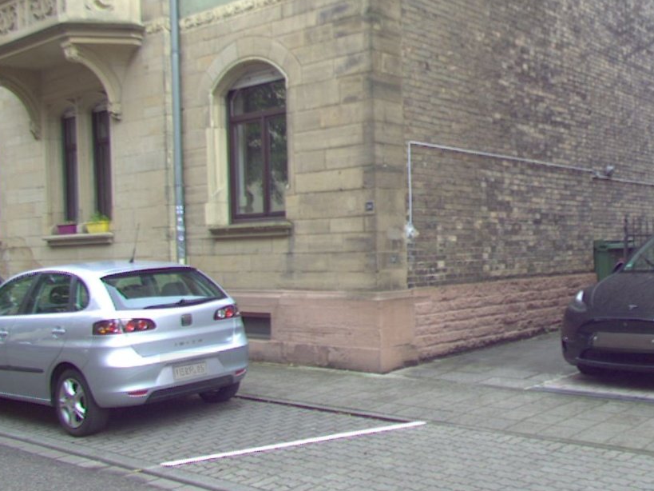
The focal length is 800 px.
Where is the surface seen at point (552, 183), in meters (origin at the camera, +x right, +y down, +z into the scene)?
(3.46, -0.93, 11.86)

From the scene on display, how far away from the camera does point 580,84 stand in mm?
12568

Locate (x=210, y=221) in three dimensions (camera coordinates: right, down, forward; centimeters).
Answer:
(-153, -32, 1130)

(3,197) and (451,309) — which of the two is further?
(3,197)

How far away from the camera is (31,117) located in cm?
1422

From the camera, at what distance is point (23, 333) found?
7777 millimetres

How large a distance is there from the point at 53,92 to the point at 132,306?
25.5 ft

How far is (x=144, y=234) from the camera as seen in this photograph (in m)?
12.1

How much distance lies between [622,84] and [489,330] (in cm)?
694

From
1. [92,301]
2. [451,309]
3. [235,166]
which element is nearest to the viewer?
[92,301]

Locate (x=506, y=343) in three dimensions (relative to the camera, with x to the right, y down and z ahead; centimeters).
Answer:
(248, 132, 1074)

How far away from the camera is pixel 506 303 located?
35.4 feet

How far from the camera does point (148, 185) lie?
11957 millimetres

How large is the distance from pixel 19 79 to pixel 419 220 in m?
7.80

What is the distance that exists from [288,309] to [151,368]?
10.3 ft

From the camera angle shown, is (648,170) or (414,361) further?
(648,170)

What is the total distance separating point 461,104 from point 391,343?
10.7 feet

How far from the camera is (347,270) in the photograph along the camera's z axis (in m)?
9.40

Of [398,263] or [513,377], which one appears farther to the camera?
[398,263]

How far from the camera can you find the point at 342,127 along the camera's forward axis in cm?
944

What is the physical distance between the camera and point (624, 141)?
14838 mm

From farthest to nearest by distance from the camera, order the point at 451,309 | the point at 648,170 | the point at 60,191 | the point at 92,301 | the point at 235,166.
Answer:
1. the point at 648,170
2. the point at 60,191
3. the point at 235,166
4. the point at 451,309
5. the point at 92,301

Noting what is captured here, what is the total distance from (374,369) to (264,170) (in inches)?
169
